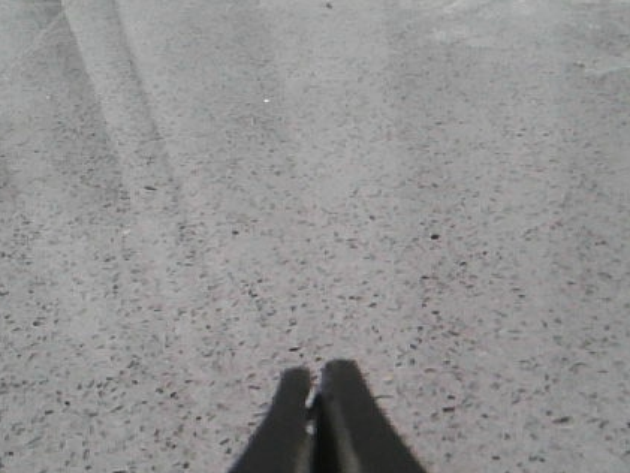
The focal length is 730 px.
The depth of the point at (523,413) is 19.2 cm.
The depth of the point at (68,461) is 19.3 cm.
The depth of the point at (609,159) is 29.8 cm.
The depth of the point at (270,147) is 33.9 cm.
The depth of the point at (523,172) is 29.6 cm.
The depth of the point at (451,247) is 25.7 cm.
